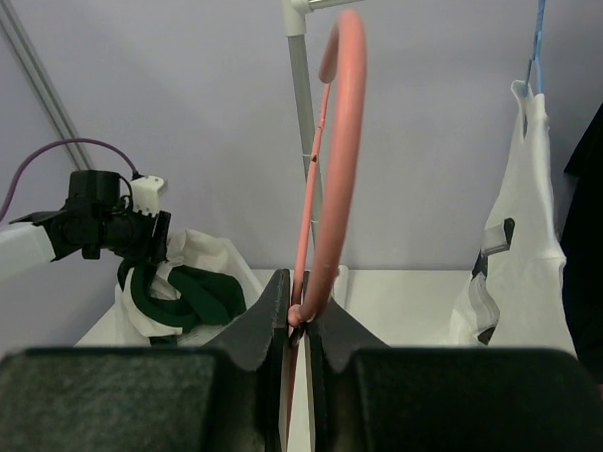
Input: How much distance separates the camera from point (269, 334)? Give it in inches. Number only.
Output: 3.4
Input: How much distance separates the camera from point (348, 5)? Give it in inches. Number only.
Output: 23.7
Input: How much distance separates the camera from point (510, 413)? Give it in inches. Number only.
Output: 1.2
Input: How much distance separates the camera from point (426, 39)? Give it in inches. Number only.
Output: 23.5
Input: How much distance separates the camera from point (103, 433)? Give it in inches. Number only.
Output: 1.2
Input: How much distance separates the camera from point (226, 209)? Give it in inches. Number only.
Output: 35.1
